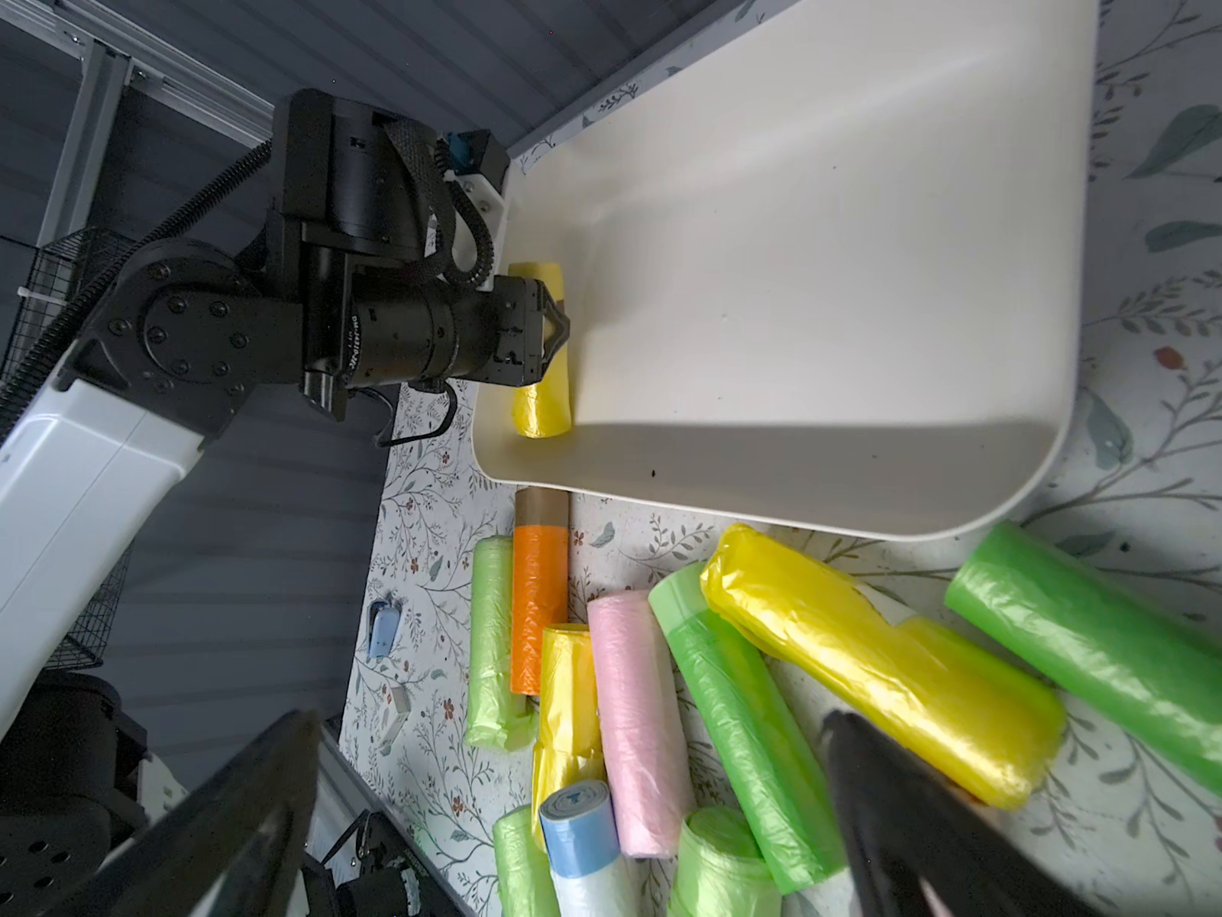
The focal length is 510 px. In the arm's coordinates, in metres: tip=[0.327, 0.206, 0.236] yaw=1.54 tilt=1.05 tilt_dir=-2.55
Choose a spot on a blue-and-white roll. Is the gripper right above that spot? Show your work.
Blue-and-white roll: pixel (586, 864)
Going straight down, the gripper lands at: (887, 685)
Offset right in the picture ≈ -0.163 m
Offset up in the picture ≈ -0.096 m
Picture right, in the arm's axes = (cos(yaw), sin(yaw)) = (cos(1.54), sin(1.54)) = (0.031, 1.000)
Picture up, in the arm's axes = (-sin(yaw), cos(yaw)) = (-1.000, 0.031)
Move = offset right * picture right + offset up * picture up = -0.163 * (0.031, 1.000) + (-0.096) * (-1.000, 0.031) = (0.091, -0.166) m
New position = tip + move = (0.327, 0.206) + (0.091, -0.166) = (0.418, 0.040) m
Length of the move = sqrt(0.091^2 + (-0.166)^2) = 0.189 m
Lined up (within 0.02 m)? 0.189 >= 0.02, so no
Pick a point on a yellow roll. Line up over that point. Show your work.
Yellow roll: pixel (968, 711)
Going straight down, the gripper lands at: (887, 685)
Offset right in the picture ≈ 0.026 m
Offset up in the picture ≈ -0.007 m
Picture right, in the arm's axes = (cos(yaw), sin(yaw)) = (cos(1.54), sin(1.54)) = (0.031, 1.000)
Picture up, in the arm's axes = (-sin(yaw), cos(yaw)) = (-1.000, 0.031)
Move = offset right * picture right + offset up * picture up = 0.026 * (0.031, 1.000) + (-0.007) * (-1.000, 0.031) = (0.008, 0.026) m
New position = tip + move = (0.327, 0.206) + (0.008, 0.026) = (0.335, 0.232) m
Length of the move = sqrt(0.008^2 + 0.026^2) = 0.027 m
Lined up to begin with (within 0.02 m)? 0.027 >= 0.02, so no
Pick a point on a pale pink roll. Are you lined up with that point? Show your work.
Pale pink roll: pixel (642, 737)
Going straight down, the gripper lands at: (887, 685)
Offset right in the picture ≈ -0.135 m
Offset up in the picture ≈ -0.034 m
Picture right, in the arm's axes = (cos(yaw), sin(yaw)) = (cos(1.54), sin(1.54)) = (0.031, 1.000)
Picture up, in the arm's axes = (-sin(yaw), cos(yaw)) = (-1.000, 0.031)
Move = offset right * picture right + offset up * picture up = -0.135 * (0.031, 1.000) + (-0.034) * (-1.000, 0.031) = (0.030, -0.136) m
New position = tip + move = (0.327, 0.206) + (0.030, -0.136) = (0.357, 0.070) m
Length of the move = sqrt(0.030^2 + (-0.136)^2) = 0.139 m
Lined up (within 0.02 m)? 0.139 >= 0.02, so no
